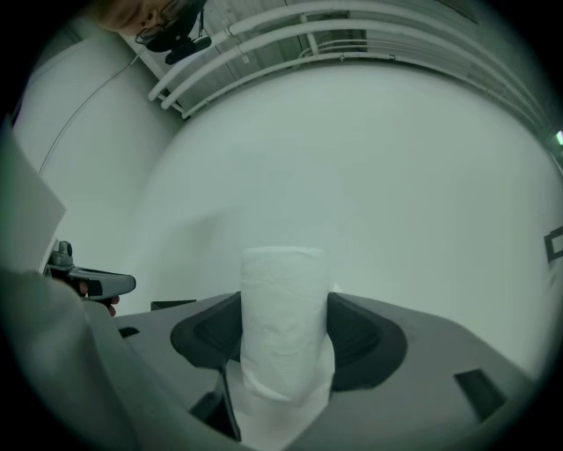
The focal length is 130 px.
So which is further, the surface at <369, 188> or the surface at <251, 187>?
surface at <251, 187>
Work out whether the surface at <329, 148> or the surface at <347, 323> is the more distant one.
surface at <329, 148>
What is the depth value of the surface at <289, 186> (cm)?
25.6
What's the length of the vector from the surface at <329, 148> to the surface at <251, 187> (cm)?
19.6
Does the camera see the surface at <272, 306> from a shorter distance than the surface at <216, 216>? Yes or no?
Yes.
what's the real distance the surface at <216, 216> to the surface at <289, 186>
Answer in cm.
18.3
